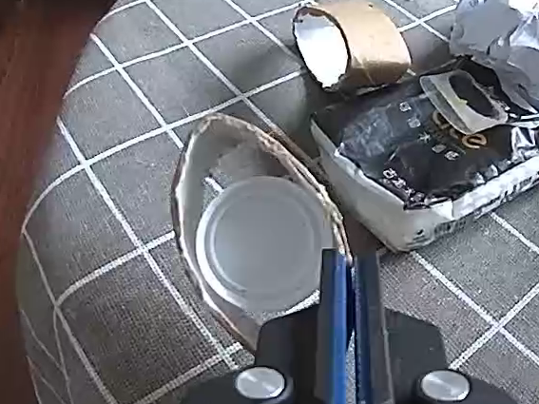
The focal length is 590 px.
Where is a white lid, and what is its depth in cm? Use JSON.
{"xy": [260, 239], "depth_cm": 12.4}
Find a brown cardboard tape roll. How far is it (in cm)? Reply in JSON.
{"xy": [351, 46], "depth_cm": 18.8}
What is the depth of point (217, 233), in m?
0.12
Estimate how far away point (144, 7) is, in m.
0.25
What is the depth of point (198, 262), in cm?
12.2
